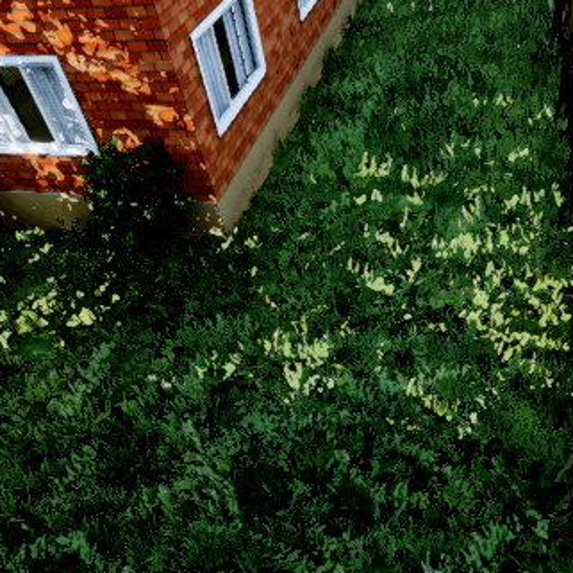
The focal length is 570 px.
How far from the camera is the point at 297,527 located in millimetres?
5230

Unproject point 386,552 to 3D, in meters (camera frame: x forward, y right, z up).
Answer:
(5.03, 0.89, -2.29)

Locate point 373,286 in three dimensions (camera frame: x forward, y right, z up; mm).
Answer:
(7217, 1140, 14)

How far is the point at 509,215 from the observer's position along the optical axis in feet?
25.5

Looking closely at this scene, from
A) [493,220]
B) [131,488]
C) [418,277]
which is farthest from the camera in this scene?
[493,220]

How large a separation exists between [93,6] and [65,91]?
135 centimetres

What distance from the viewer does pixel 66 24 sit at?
6544 mm

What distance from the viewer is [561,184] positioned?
317 inches

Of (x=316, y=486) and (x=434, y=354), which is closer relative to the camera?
(x=316, y=486)

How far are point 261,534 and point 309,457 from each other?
2.75ft

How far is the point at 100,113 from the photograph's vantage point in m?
7.34

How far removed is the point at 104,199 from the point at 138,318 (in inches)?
63.3

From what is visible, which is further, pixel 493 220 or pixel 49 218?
pixel 49 218

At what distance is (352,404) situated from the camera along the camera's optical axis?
605 centimetres

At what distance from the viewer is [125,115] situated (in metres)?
7.24

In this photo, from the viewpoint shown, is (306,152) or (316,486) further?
(306,152)

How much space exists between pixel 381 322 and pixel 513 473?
216 cm

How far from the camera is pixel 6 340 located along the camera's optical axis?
25.5 ft

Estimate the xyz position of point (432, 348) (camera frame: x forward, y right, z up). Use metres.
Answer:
(6.34, 1.66, -0.69)

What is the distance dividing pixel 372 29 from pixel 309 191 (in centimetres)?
622

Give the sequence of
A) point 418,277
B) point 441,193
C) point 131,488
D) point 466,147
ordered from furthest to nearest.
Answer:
point 466,147
point 441,193
point 418,277
point 131,488

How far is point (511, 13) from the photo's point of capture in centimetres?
1201

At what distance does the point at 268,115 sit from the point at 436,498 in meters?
6.48
